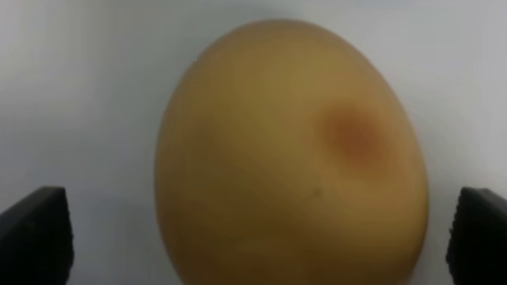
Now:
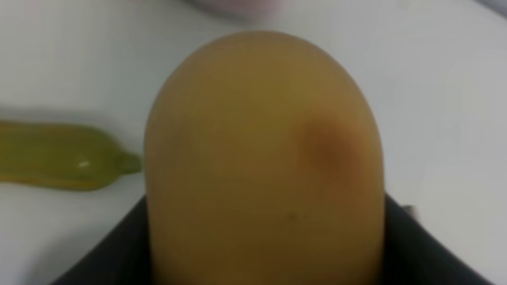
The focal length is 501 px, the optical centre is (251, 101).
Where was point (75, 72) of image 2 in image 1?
out of view
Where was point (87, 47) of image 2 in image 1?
out of view
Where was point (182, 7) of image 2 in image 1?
out of view
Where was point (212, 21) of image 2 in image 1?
out of view
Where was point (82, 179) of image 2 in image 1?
out of view
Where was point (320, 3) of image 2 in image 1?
out of view
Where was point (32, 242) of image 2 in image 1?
out of view
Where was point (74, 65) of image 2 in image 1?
out of view
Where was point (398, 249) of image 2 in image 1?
on the gripper
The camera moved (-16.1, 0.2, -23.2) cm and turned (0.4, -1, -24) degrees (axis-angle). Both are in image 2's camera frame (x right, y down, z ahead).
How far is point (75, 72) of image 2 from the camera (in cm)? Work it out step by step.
In image 1: out of view, so can't triangulate
Estimated depth ≈ 39.7 cm
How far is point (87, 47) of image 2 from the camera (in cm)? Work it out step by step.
In image 1: out of view, so can't triangulate
Estimated depth ≈ 40.3 cm
